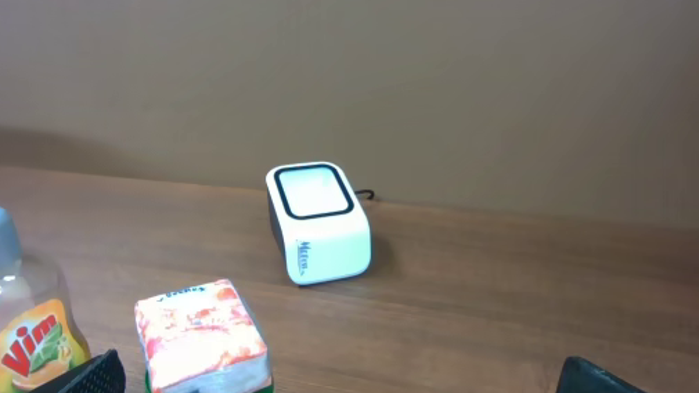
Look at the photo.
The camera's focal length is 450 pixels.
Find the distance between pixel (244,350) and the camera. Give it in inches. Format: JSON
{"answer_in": 8.2}
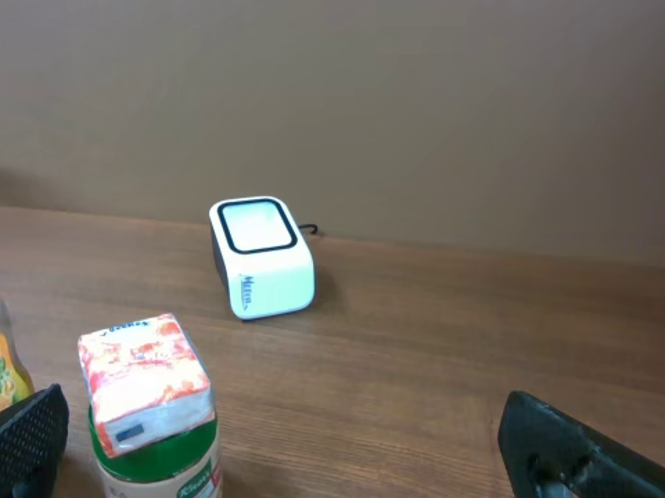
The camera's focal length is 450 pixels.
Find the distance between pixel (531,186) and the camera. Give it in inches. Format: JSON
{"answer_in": 22.9}
